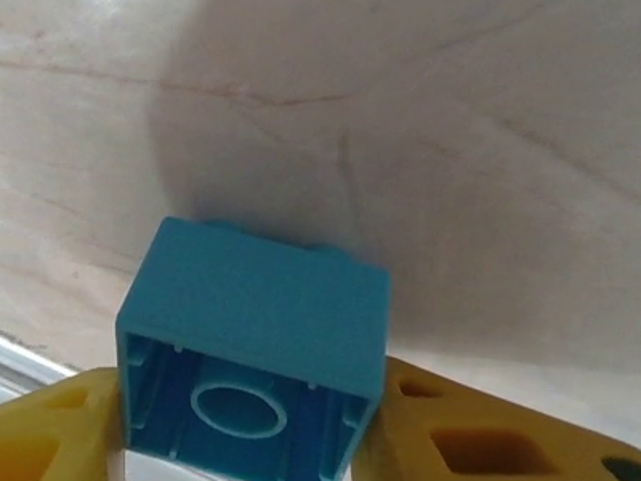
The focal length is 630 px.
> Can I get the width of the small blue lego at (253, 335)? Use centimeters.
About 3.2 cm.
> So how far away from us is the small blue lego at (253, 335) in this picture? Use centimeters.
About 7.6 cm.
